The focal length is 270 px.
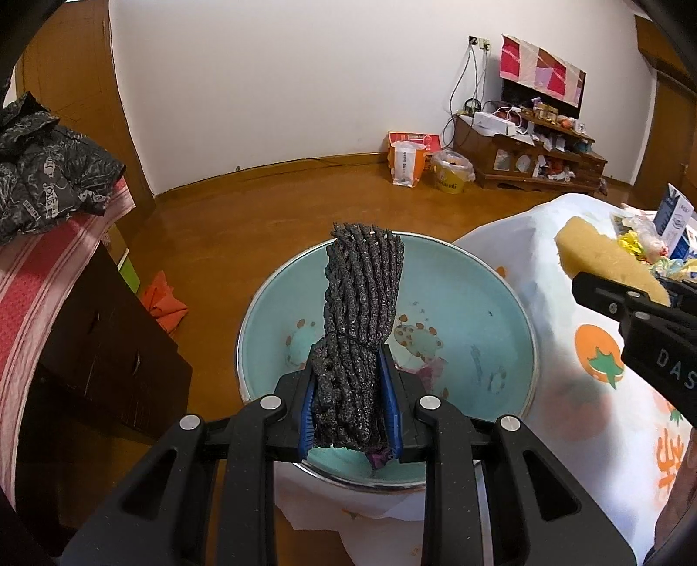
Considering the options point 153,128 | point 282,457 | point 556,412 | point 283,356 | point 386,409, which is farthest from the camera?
point 153,128

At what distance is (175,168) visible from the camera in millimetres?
1600

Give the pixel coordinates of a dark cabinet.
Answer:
[104, 348]

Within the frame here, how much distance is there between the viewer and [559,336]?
152 millimetres

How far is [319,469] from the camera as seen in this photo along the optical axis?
0.12 m

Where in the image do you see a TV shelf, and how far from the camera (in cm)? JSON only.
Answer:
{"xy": [531, 152], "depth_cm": 135.0}

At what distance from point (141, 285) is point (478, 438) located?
1511 mm

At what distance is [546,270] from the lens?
20.0 cm

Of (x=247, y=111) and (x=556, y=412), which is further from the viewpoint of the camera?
(x=247, y=111)

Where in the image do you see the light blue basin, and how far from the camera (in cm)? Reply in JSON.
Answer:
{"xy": [492, 305], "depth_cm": 21.7}

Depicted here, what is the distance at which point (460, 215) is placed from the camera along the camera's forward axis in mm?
1350

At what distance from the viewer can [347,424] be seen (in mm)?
86

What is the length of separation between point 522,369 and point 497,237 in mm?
251

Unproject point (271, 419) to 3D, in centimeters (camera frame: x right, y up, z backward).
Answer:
(-2.3, -3.9, -6.9)

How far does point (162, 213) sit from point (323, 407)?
2123mm

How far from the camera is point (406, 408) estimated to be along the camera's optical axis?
75 millimetres

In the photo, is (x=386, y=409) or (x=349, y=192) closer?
(x=386, y=409)

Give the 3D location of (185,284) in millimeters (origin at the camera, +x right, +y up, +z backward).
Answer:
(-760, 8, -1083)

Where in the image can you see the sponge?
(609, 261)

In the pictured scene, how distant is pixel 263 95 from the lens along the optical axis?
136.0 centimetres

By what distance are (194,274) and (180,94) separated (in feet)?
4.27
